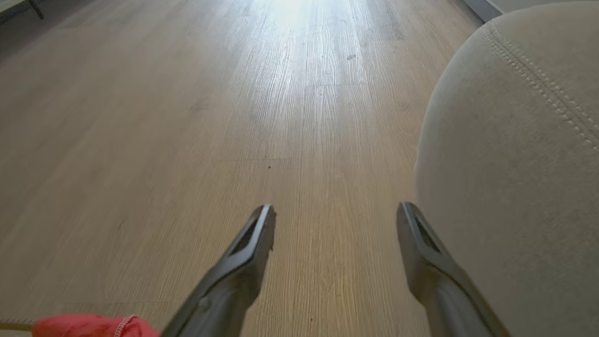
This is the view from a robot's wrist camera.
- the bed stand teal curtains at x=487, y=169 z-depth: No bed stand teal curtains visible.
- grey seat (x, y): x=562, y=188
